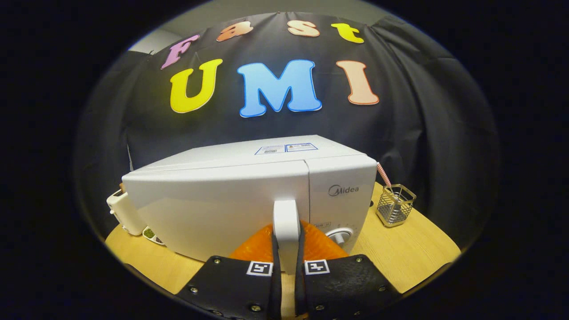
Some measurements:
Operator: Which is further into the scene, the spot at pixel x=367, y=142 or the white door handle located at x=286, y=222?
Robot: spot at pixel x=367, y=142
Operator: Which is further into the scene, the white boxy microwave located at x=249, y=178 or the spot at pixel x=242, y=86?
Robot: spot at pixel x=242, y=86
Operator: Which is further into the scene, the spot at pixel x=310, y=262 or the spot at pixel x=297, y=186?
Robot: spot at pixel x=297, y=186
